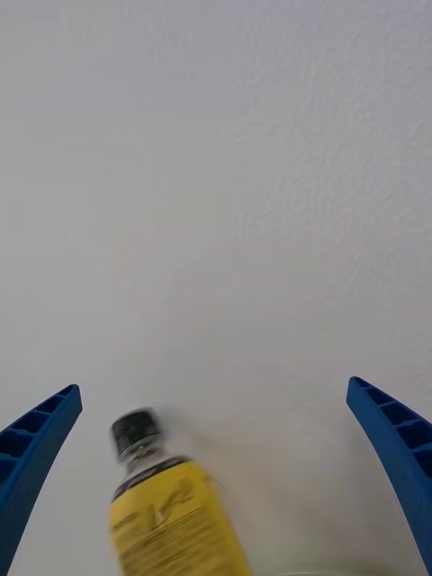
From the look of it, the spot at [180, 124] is 239 millimetres from the camera.
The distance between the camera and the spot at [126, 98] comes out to 250 millimetres.
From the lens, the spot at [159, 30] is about 236 millimetres away.
